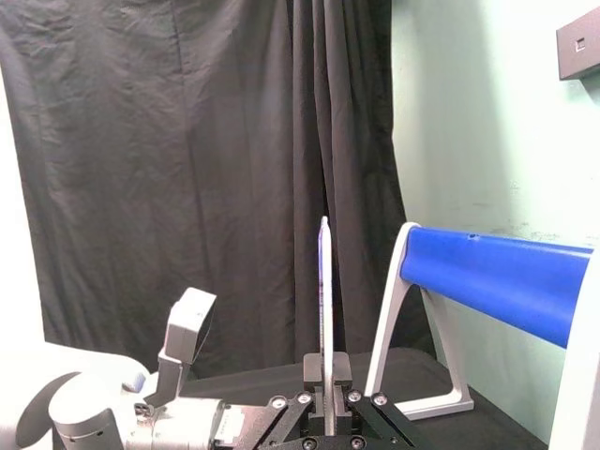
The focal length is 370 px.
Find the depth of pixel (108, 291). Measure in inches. Roughly 52 inches.
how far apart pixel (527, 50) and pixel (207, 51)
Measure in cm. Roughly 91 centimeters.
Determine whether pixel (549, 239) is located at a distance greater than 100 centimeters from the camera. No.
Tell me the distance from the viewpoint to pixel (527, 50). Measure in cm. Roughly 72 centimeters.
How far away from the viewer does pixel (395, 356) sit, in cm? Roughly 71 centimeters.
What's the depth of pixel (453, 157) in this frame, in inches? Roughly 39 inches.
